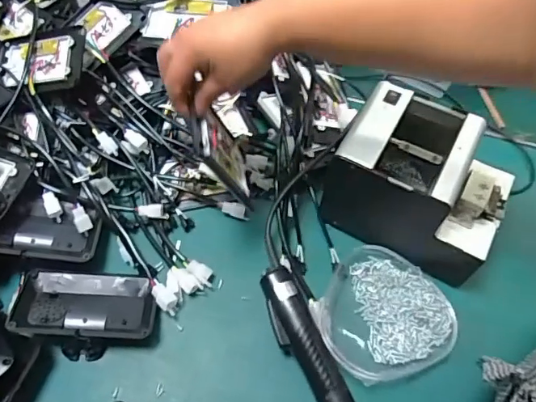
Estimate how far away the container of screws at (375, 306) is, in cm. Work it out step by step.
Endpoints: (339, 264), (434, 365)
Physical size ≈ 15.6 cm
Size in pixels = √((434 − 339)² + (365 − 264)²) = 139 px
Focal length ≈ 480 px
Depth = focal length × physical size / size in pixels = 480 × 15.6 / 139 = 53.9 cm
